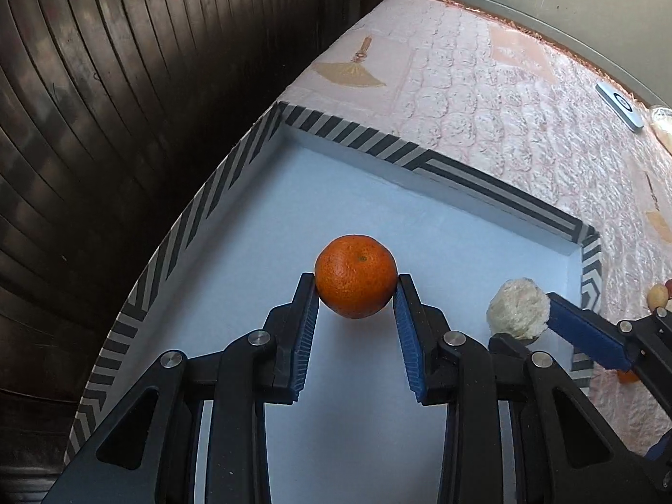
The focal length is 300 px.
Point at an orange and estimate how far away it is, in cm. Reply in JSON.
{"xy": [356, 275], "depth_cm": 10.6}
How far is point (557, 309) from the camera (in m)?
0.109
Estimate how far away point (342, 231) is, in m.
0.170
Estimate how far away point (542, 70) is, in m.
0.308
